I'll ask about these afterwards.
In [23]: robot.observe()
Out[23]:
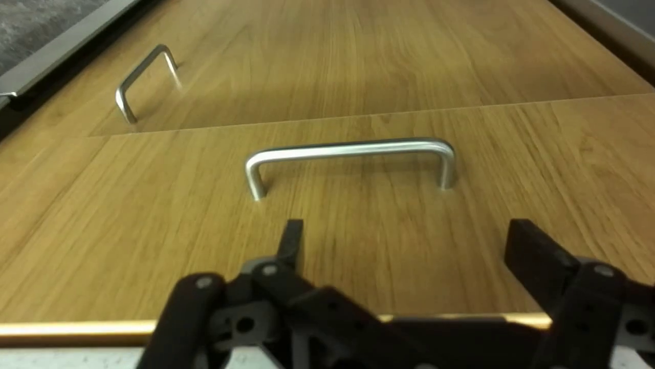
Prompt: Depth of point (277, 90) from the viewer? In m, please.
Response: 0.345

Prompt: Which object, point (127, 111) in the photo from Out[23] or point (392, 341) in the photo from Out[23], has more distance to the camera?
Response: point (127, 111) in the photo from Out[23]

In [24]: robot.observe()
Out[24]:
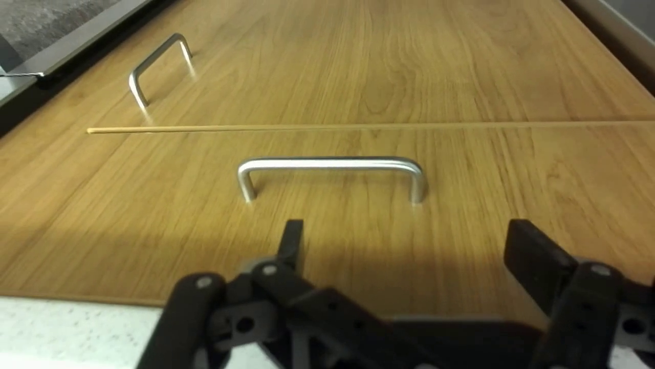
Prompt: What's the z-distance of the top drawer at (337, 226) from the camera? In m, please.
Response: 0.217

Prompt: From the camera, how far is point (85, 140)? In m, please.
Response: 0.324

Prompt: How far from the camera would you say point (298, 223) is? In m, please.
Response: 0.150

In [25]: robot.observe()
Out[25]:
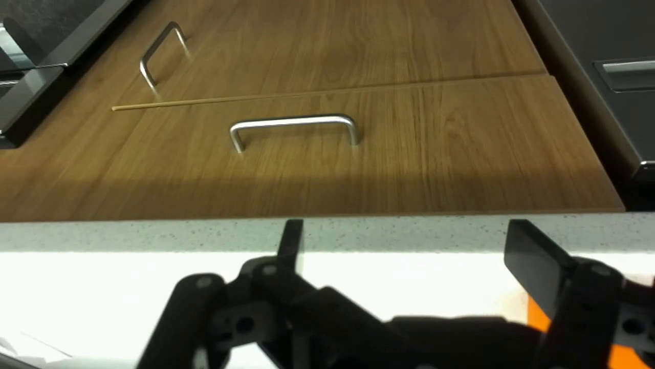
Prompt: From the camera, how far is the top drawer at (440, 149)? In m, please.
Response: 0.299

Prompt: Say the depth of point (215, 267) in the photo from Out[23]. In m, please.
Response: 0.192

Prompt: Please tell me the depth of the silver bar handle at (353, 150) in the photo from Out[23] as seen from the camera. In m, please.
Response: 0.195

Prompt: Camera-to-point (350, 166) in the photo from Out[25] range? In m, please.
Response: 0.305

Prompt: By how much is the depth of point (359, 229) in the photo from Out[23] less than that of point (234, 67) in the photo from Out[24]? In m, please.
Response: 0.197

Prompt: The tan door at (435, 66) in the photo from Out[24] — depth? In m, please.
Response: 0.346

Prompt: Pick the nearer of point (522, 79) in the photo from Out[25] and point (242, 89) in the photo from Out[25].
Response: point (522, 79) in the photo from Out[25]

